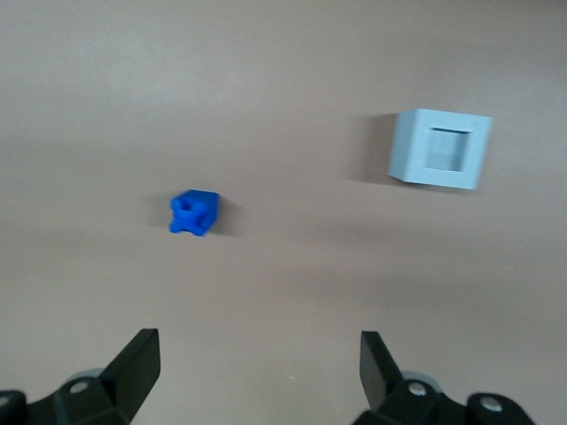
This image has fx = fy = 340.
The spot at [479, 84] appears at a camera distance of 0.48 metres.
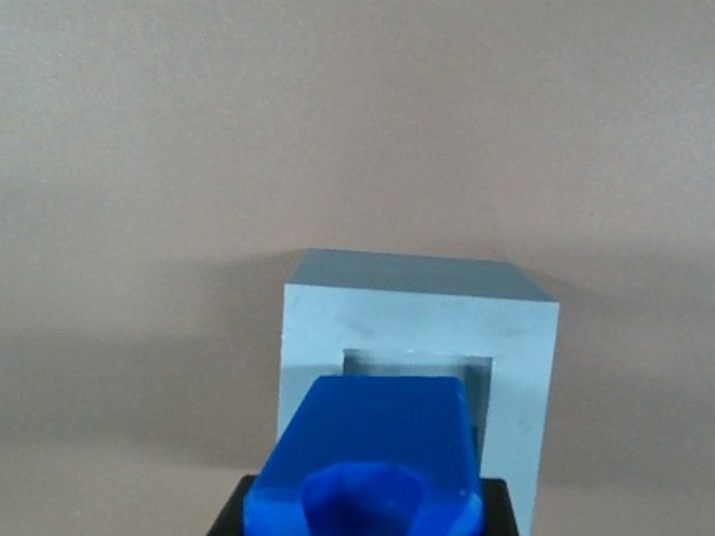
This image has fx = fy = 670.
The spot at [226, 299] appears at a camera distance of 0.30 metres.
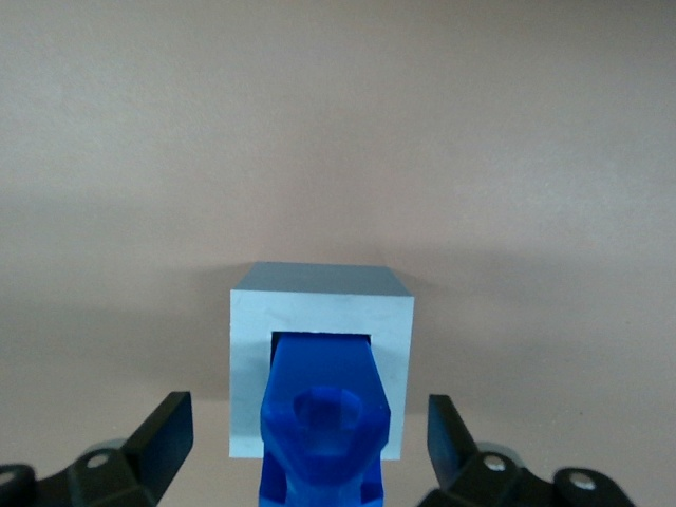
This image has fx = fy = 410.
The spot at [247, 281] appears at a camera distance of 0.21 metres.
